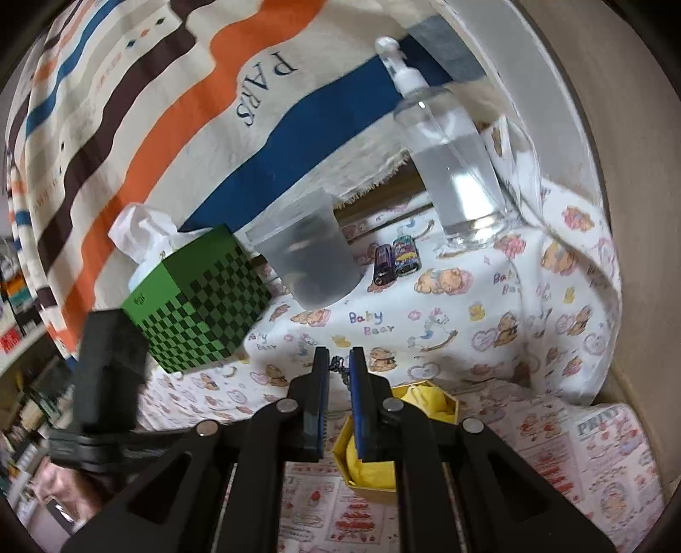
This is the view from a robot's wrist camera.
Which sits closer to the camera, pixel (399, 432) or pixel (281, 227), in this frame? Pixel (399, 432).
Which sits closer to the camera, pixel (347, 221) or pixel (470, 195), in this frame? Pixel (470, 195).
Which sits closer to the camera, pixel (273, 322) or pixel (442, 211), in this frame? Pixel (442, 211).
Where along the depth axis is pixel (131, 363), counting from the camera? 13.1 centimeters.
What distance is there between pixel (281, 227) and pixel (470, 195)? 17.6 centimeters.
